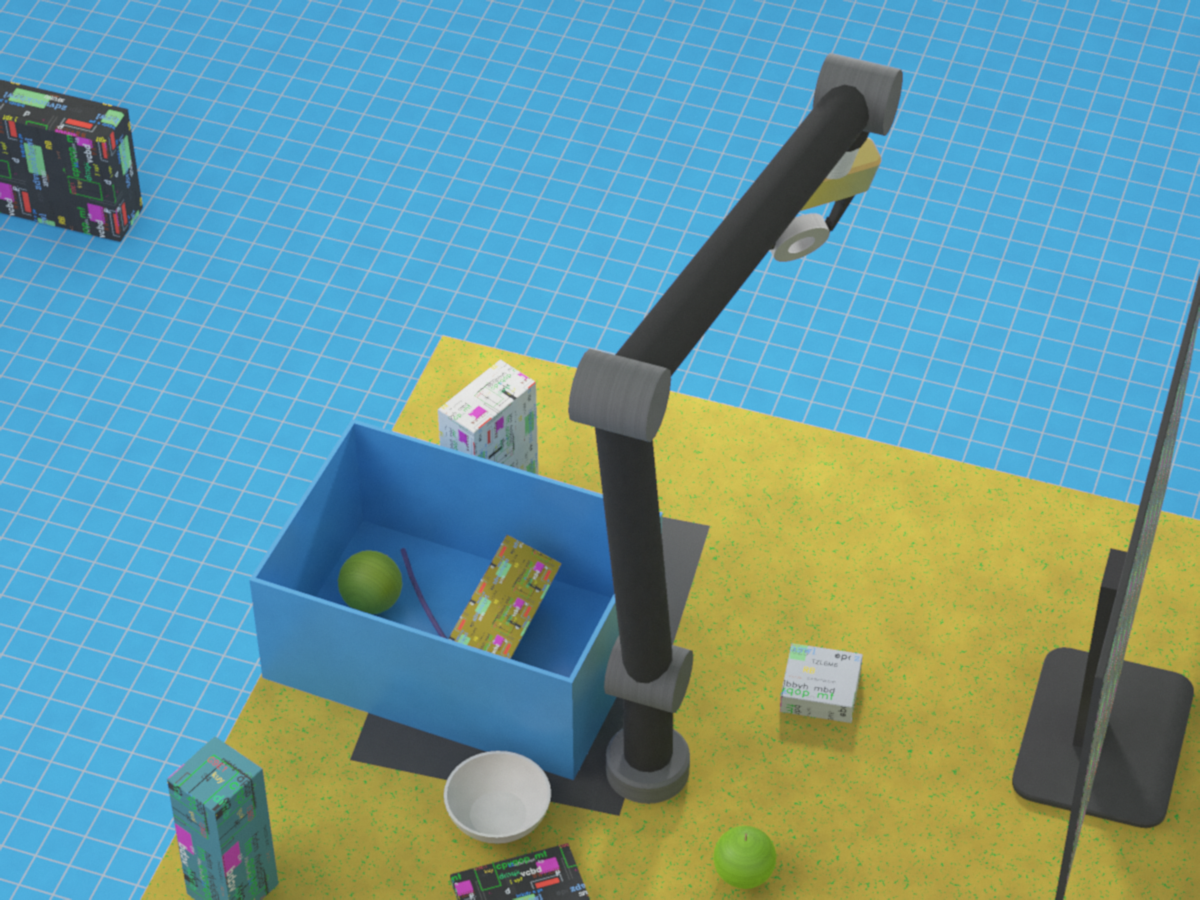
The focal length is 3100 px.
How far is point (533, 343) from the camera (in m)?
4.984
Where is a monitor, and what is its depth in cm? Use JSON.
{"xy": [1140, 690], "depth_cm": 346.5}
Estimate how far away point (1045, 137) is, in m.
5.318
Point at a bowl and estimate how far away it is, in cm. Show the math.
Pixel: (497, 796)
Edge pixels: (444, 797), (549, 797)
Size in pixels = 549 - 444 = 105 px
Actual size ≈ 11.3 cm
Distance = focal length × actual size / size in pixels = 3100 × 11.3 / 105 = 333.6 cm
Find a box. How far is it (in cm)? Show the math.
Pixel: (821, 683)
Edge pixels: (785, 677), (857, 688)
Size in pixels = √((857 - 785)² + (688 - 677)²) = 73 px
Actual size ≈ 8.1 cm
Distance = focal length × actual size / size in pixels = 3100 × 8.1 / 73 = 344.0 cm
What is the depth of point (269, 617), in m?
3.405
